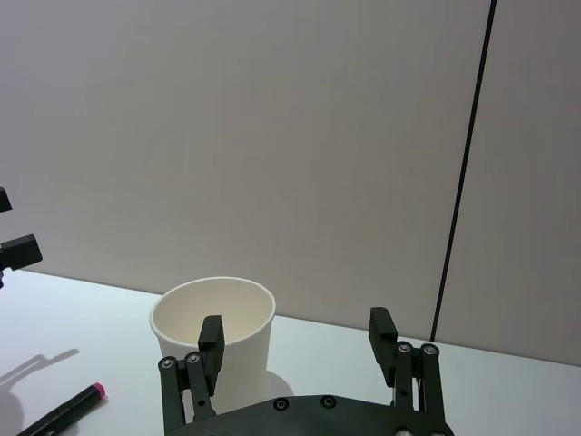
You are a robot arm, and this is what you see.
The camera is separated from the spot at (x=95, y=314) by forty-three centimetres.
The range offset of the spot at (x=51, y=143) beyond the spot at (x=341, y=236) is six centimetres.
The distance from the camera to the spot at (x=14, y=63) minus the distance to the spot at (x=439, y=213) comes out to seven centimetres.
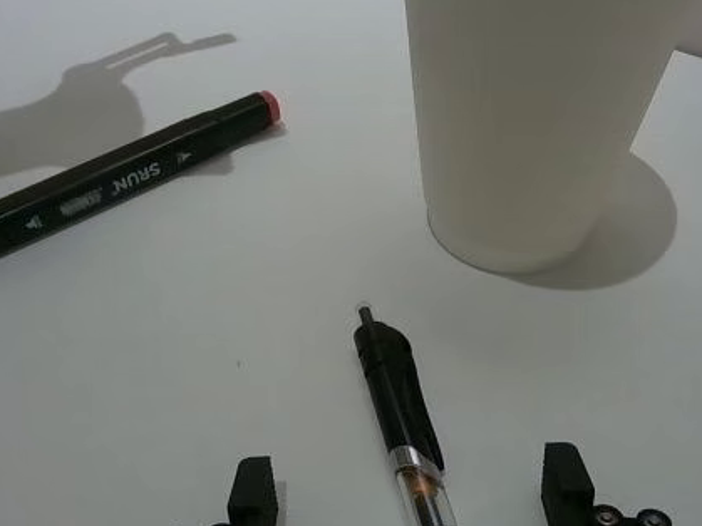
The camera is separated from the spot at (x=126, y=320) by twenty-three centimetres.
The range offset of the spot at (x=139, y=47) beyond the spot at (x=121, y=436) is fifteen centimetres.
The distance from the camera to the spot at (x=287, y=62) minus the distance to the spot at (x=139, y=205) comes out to seven centimetres.
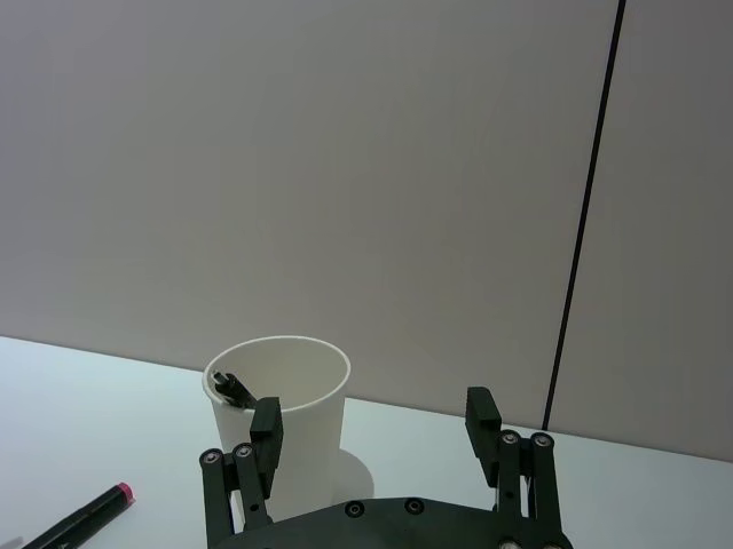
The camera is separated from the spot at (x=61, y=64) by thirty-nine centimetres.
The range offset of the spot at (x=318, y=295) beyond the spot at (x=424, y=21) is ten centimetres.
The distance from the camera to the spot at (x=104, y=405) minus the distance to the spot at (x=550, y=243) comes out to eight centimetres.
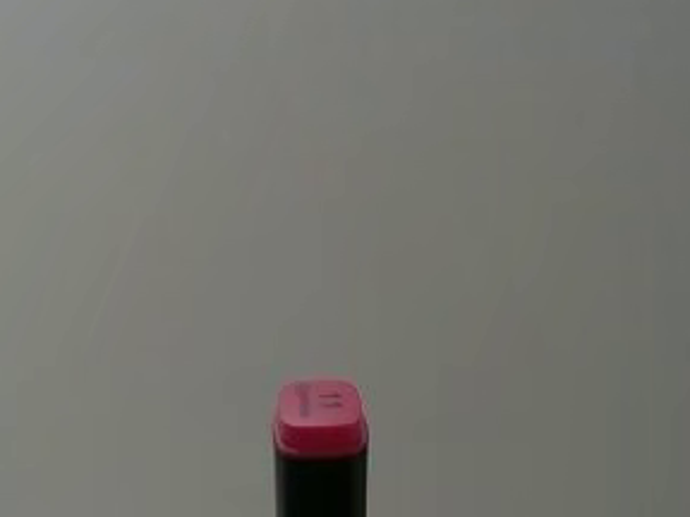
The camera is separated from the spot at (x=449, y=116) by thirty-three centimetres.
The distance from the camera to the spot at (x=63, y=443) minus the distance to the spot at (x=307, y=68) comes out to nine centimetres.
